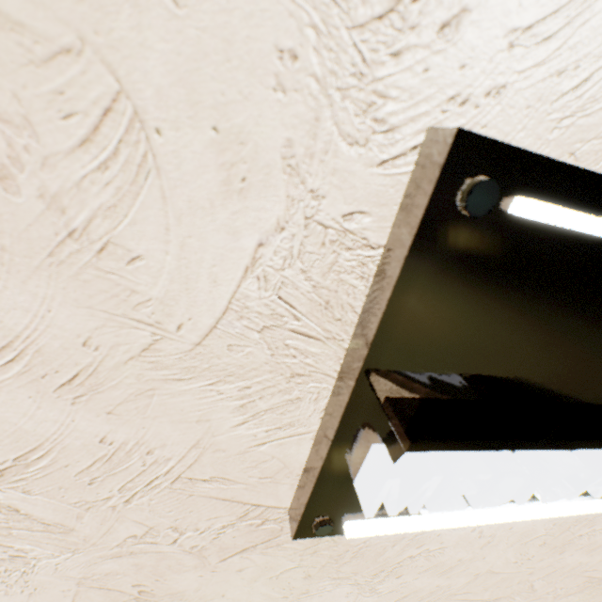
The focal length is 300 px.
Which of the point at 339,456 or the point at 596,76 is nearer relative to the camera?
the point at 596,76

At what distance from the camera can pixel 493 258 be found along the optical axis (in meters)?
0.37

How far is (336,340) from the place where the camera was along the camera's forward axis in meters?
0.45

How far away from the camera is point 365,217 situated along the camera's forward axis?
369 mm

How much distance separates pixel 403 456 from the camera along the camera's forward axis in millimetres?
535

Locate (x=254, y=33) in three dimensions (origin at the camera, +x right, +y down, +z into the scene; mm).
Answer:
(-42, -239, 269)

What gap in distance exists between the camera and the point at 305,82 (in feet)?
0.96

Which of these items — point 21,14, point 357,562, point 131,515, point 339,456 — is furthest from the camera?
point 357,562

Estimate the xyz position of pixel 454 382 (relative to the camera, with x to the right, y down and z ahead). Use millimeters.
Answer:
(239, 126, 468)

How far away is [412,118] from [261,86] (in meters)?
0.16

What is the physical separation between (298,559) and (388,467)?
0.52 meters

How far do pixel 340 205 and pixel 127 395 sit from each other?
1.29 ft

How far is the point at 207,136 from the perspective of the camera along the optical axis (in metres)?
0.30

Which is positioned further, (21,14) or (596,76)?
(596,76)

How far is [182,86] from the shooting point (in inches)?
10.9

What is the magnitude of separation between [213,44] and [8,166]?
22 cm

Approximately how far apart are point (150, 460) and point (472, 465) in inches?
21.5

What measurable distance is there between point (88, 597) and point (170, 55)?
1036mm

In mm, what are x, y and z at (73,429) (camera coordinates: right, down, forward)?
(-333, 188, 442)

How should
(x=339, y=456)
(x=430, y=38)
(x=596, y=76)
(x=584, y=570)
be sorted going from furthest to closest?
(x=584, y=570) → (x=339, y=456) → (x=596, y=76) → (x=430, y=38)

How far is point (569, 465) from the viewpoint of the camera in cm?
57

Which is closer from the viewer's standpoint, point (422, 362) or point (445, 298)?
point (445, 298)

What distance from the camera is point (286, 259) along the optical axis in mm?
376
